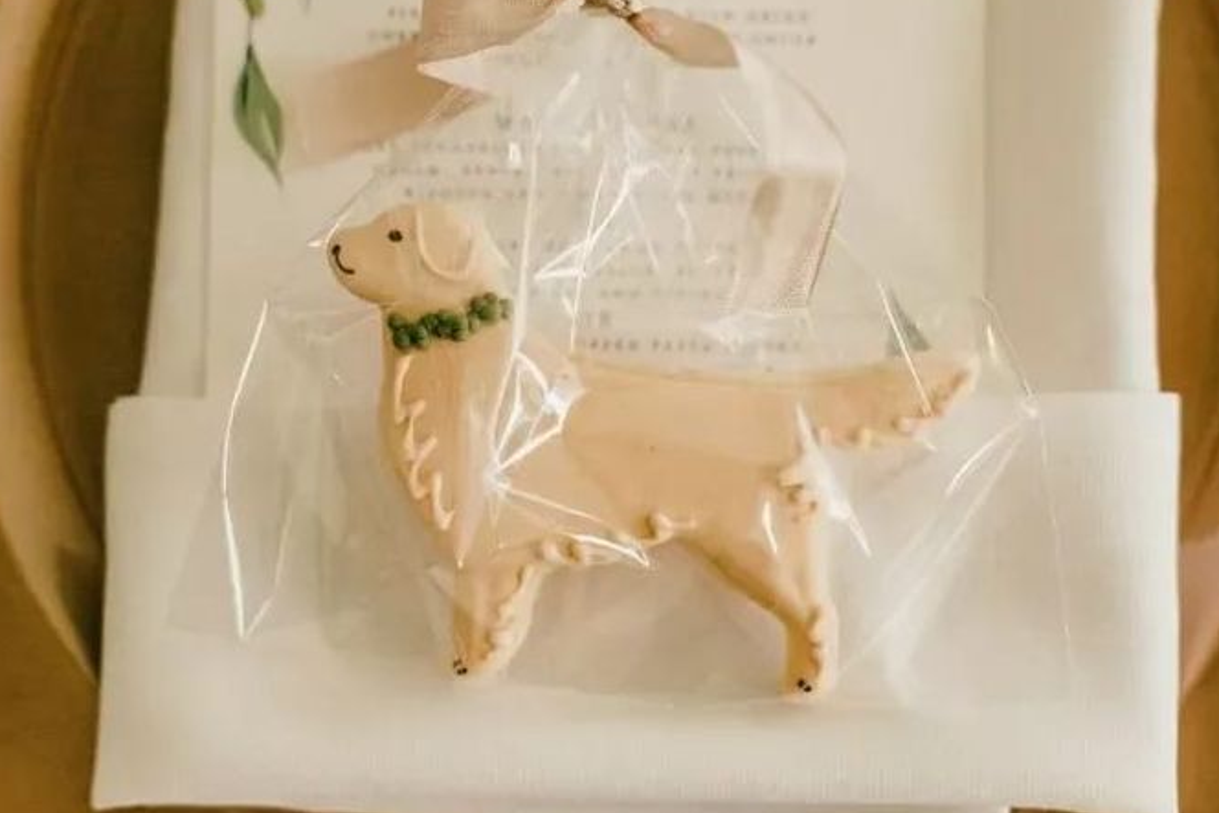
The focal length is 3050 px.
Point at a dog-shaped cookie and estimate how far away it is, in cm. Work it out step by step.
Location: (603, 445)
Endpoints: (338, 279), (812, 511)
Apparent span = √((812 - 338)² + (511 - 279)²) = 528 px
Physical span ≈ 8.3 cm
Distance from the camera = focal length × physical span / apparent span = 3050 × 8.3 / 528 = 47.9 cm
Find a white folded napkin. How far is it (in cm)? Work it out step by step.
Location: (1041, 300)
Endpoints: (105, 804), (1151, 134)
Apparent span = √((1151 - 105)² + (804 - 134)²) = 1242 px
Physical span ≈ 20.2 cm
Distance from the camera = focal length × physical span / apparent span = 3050 × 20.2 / 1242 = 49.6 cm
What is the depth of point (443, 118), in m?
0.500
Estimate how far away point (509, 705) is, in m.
0.494
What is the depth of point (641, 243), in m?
0.498
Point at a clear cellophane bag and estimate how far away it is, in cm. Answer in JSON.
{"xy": [626, 149], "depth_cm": 50.1}
